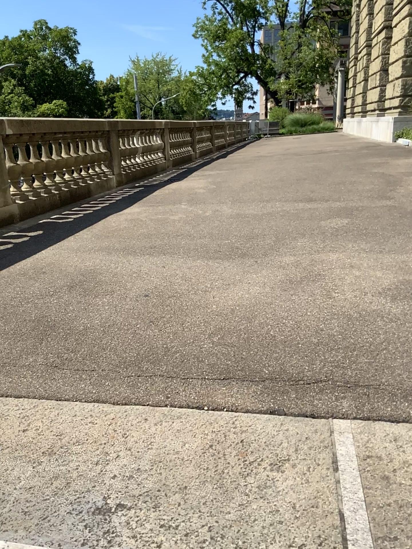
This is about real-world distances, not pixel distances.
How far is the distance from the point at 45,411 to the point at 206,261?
5.96 ft

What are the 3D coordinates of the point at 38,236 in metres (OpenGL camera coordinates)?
(-1.60, 0.31, -4.39)

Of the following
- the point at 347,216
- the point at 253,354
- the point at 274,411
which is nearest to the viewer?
the point at 274,411

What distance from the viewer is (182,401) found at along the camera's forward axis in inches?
62.5

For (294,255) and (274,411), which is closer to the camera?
(274,411)

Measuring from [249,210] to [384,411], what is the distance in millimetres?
3634

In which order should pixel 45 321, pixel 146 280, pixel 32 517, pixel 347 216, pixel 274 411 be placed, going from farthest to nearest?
pixel 347 216, pixel 146 280, pixel 45 321, pixel 274 411, pixel 32 517

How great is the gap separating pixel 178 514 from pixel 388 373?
0.95 metres

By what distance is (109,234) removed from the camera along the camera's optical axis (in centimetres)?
427

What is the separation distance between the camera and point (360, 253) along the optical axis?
125 inches

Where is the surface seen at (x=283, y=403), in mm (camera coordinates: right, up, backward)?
(262, -453, -1532)

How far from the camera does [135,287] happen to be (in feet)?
9.13

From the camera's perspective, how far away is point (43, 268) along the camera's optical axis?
3279 millimetres

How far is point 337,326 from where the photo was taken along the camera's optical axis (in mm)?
2113

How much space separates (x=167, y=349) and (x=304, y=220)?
105 inches

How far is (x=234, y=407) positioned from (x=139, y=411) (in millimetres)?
320

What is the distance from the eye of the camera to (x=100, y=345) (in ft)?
6.72

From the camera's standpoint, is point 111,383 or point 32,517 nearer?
point 32,517

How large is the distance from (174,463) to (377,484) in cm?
55

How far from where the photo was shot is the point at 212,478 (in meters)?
1.24

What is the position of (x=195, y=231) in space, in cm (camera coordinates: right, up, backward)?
(-9, 33, -413)

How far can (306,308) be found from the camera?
2334mm

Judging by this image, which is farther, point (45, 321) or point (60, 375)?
point (45, 321)
